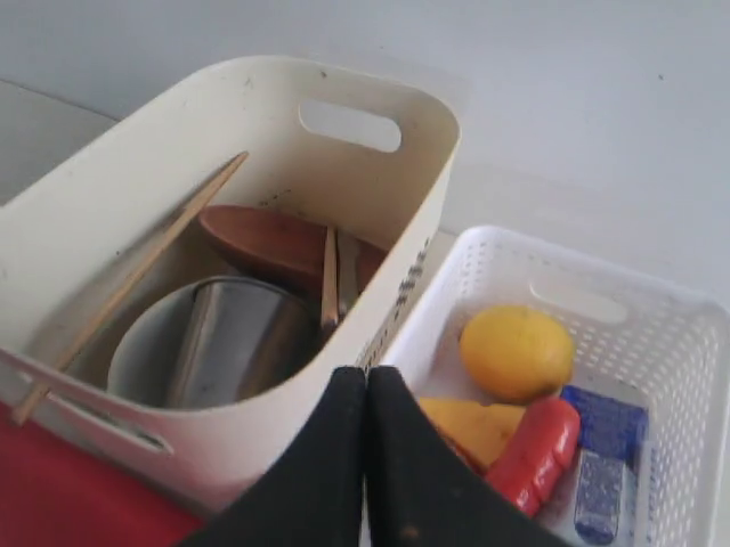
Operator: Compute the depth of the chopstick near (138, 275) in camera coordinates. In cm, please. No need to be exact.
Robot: 32 centimetres
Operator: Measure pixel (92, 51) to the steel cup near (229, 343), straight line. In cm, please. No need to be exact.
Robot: 37 centimetres
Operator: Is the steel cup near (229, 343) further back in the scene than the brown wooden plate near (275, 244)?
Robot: no
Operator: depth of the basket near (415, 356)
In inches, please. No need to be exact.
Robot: 12 inches
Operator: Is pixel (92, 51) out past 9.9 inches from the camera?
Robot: yes
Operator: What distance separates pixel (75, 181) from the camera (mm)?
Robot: 294 millimetres
